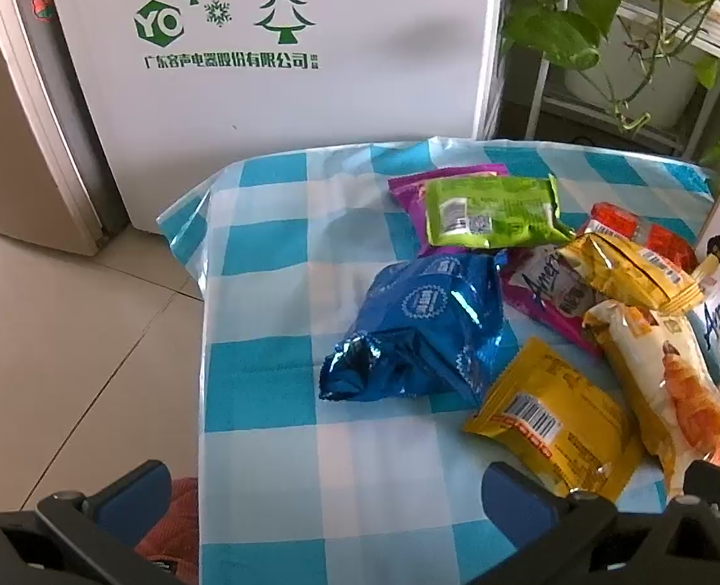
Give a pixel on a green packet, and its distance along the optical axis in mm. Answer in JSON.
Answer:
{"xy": [494, 210], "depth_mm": 256}

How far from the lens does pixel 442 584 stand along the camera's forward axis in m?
0.169

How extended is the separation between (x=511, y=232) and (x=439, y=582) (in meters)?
0.175

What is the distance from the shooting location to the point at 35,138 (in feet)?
1.731

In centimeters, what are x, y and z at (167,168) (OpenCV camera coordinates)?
(-25.3, -17.2, 59.3)

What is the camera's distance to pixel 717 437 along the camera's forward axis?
0.159 metres

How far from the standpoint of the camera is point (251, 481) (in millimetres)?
199

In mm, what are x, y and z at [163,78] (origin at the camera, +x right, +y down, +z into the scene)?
(-219, -255, 484)

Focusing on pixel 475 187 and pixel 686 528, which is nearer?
pixel 686 528

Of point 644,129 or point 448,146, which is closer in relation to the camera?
point 448,146

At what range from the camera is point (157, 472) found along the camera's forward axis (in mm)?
114

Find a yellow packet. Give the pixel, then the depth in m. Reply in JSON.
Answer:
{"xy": [552, 422], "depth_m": 0.199}

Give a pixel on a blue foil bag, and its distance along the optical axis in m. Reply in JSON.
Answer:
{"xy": [423, 332], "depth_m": 0.188}

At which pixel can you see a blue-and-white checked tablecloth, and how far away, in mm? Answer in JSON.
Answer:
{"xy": [269, 280], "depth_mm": 286}

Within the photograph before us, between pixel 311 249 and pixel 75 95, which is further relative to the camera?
pixel 75 95

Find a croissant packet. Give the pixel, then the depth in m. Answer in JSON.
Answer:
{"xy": [668, 390], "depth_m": 0.183}

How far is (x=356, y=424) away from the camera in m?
0.219

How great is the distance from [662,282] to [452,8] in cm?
27.2

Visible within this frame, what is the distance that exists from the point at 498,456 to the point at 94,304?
0.650 metres

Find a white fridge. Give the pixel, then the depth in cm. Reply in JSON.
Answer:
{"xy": [269, 36], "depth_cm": 41.1}

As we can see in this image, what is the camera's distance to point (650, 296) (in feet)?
0.658

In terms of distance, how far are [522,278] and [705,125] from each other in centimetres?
50.6

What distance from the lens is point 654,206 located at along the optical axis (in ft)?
1.230
